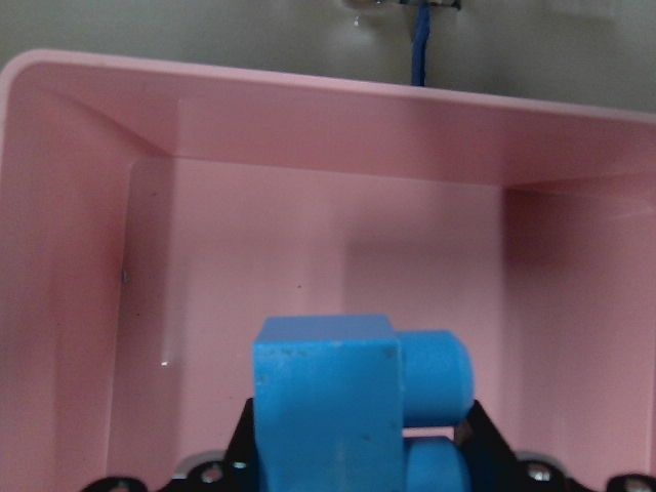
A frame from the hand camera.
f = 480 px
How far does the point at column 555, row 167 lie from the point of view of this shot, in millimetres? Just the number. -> 233
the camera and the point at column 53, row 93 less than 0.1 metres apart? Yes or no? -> No.
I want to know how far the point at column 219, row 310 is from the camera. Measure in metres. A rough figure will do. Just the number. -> 0.25
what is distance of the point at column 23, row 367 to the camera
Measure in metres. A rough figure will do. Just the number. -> 0.16
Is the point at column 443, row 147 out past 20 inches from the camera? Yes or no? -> No.
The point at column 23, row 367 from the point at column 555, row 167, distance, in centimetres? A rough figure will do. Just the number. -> 24
